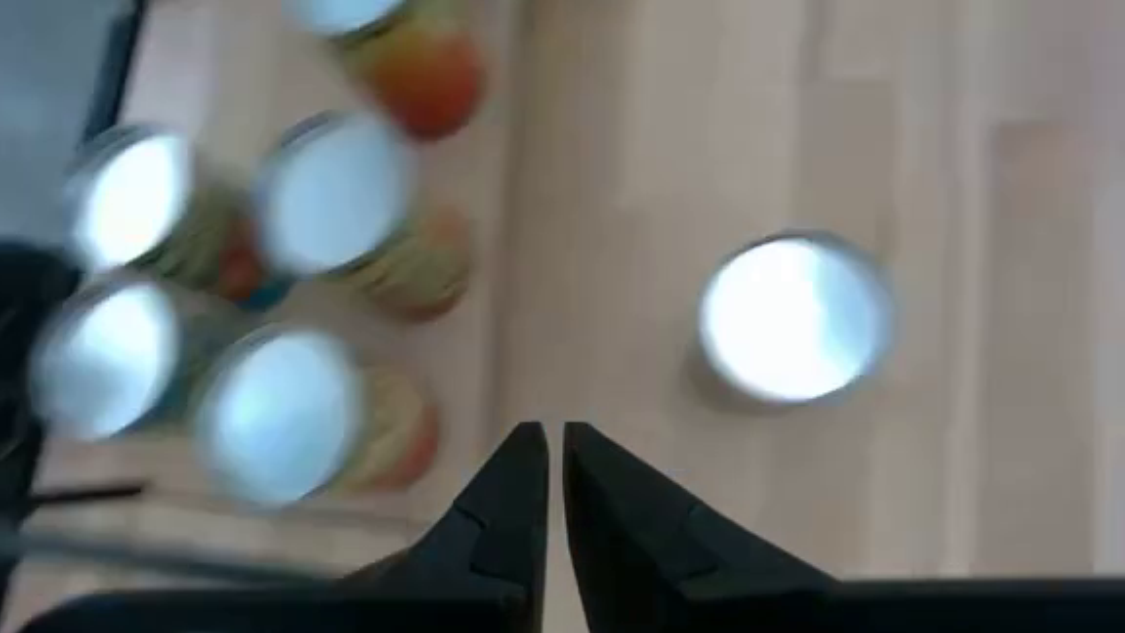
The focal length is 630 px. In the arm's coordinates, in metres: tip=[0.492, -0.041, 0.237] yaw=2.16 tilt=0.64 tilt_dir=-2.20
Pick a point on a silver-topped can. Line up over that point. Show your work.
Silver-topped can: pixel (797, 303)
Where the gripper would land: (635, 488)
Error right in the picture ~ 0.068 m
Error up in the picture ~ 0.065 m
Picture right, in the arm's axes = (cos(yaw), sin(yaw)) = (cos(2.16), sin(2.16)) = (-0.556, 0.831)
Picture up, in the arm's axes = (-sin(yaw), cos(yaw)) = (-0.831, -0.556)
Move = error right * picture right + error up * picture up = 0.068 * (-0.556, 0.831) + 0.065 * (-0.831, -0.556) = (-0.092, 0.020) m
Target = tip + move = (0.492, -0.041) + (-0.092, 0.020) = (0.400, -0.021) m
Distance to move = sqrt((-0.092)**2 + 0.020**2) = 0.094 m
Lined up before moving (within 0.02 m)? 0.094 >= 0.02, so no
